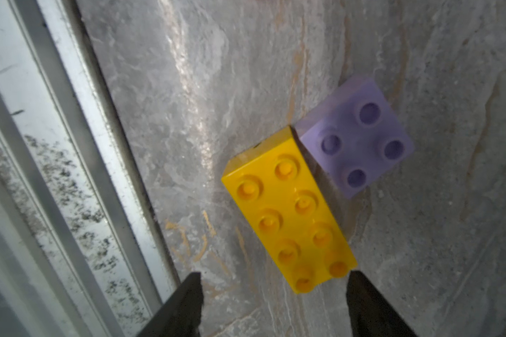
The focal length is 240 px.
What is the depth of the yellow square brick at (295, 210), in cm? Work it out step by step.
Physical size ≈ 3.1 cm
Endpoints: (255, 231), (323, 197)
Size in pixels = √((323 − 255)² + (231 − 197)²) = 76 px
Distance from the camera = focal length × physical size / size in pixels = 240 × 3.1 / 76 = 9.8 cm
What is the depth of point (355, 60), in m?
0.10
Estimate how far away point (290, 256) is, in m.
0.10
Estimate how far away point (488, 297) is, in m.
0.14
